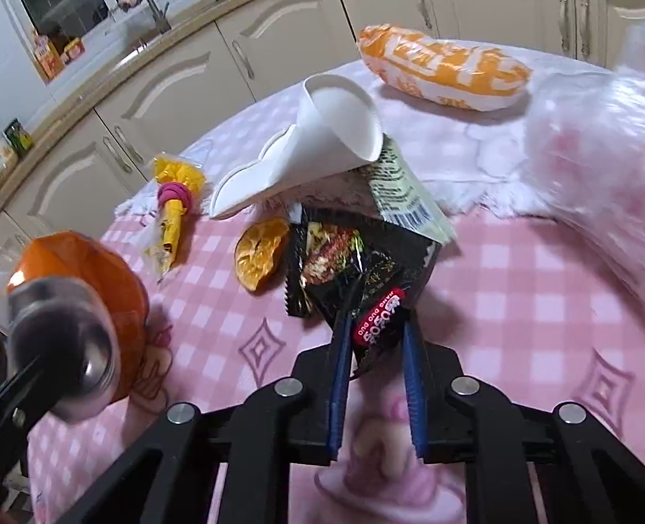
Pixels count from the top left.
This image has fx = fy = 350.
the white paper cone near (329, 136) z distance from camera ... 13.5 cm
distance from camera to the black snack wrapper near (356, 268) ... 12.6 cm
the white cloth near (488, 148) observed depth ... 17.1 cm
camera-nearest of the orange peel near (260, 258) and the surface at (154, 188) ... The orange peel near (260, 258)
lens-to-orange snack bag near (443, 68) distance ... 17.6 cm
front-most of the surface at (378, 80), the surface at (346, 246) ... The surface at (346, 246)
the surface at (311, 427) camera range ... 7.2 cm
